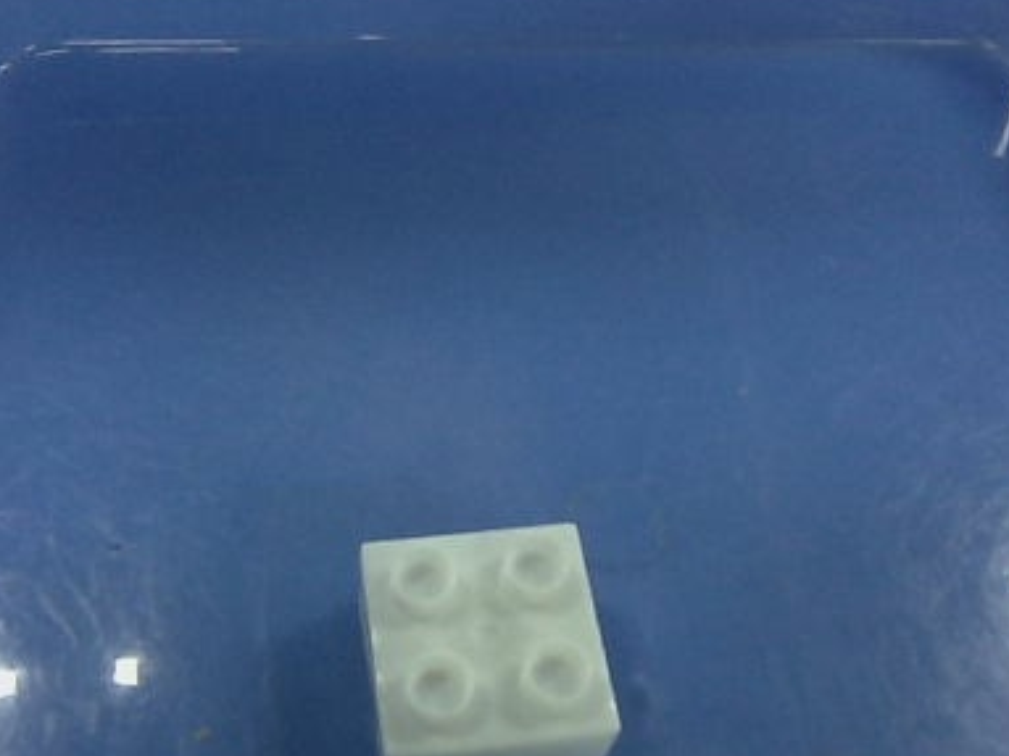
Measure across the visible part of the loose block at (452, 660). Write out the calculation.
True size ≈ 3.2 cm
Edge pixels: (371, 670), (602, 644)
Size in the image = √((602 − 371)² + (670 − 644)²) = 232 px
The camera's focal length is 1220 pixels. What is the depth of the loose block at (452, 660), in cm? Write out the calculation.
Distance from the camera = focal length × true size ÷ size in the image = 1220 × 3.2 ÷ 232 = 16.8 cm
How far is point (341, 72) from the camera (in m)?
0.25
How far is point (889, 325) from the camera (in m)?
0.23
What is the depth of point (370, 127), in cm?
24.5
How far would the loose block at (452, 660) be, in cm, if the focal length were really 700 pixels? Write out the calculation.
Distance from the camera = focal length × true size ÷ size in the image = 700 × 3.2 ÷ 232 = 9.7 cm
